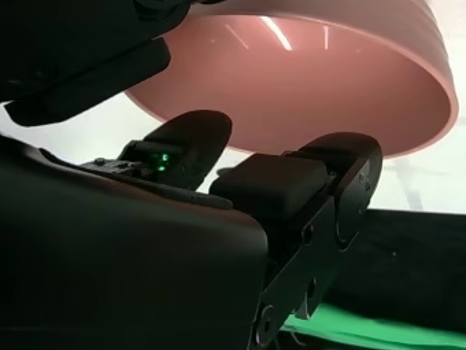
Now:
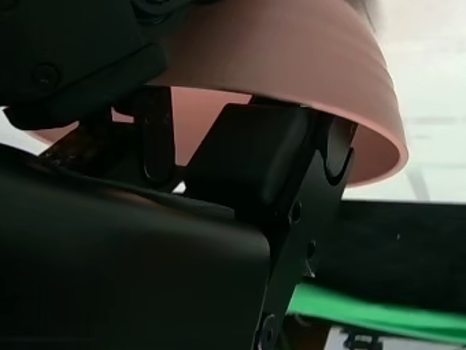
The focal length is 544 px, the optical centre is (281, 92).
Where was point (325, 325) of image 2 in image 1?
[320, 347]
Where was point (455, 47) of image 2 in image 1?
hidden
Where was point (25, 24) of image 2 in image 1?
on the gripper
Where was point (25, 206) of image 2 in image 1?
on the gripper
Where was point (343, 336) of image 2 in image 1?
out of view
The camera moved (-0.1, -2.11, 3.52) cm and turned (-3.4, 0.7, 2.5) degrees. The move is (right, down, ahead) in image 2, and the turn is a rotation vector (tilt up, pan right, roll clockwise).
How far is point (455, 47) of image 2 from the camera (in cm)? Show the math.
Same point in image 1: hidden, so can't triangulate
Estimated depth ≈ 21.6 cm
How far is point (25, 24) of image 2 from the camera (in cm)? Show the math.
Same point in image 1: it moves with the camera, so can't triangulate
Estimated depth ≈ 7.5 cm
